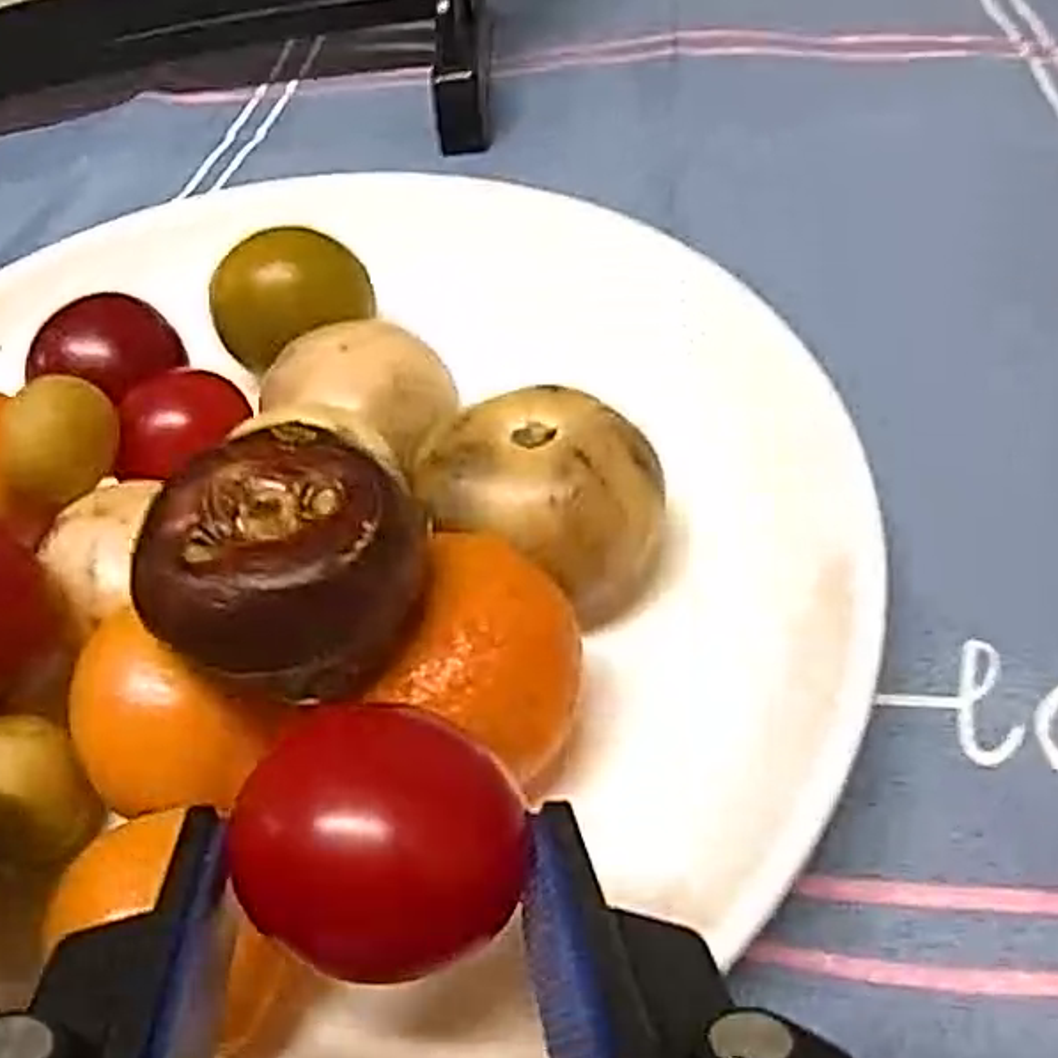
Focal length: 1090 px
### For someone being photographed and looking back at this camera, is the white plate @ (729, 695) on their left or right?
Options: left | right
left

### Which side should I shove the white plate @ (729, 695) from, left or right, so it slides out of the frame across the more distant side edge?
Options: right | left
right

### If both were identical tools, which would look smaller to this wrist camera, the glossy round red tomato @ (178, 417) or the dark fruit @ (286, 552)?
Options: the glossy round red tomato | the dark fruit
the glossy round red tomato

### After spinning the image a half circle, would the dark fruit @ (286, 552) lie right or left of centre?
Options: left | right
right

